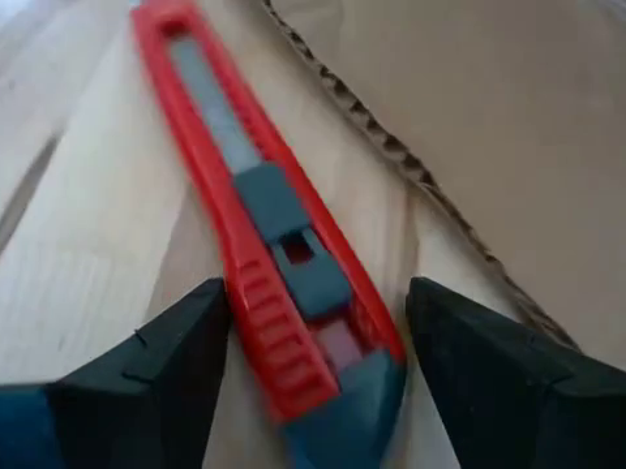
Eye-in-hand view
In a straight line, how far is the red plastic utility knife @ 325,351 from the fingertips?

0.6 inches.

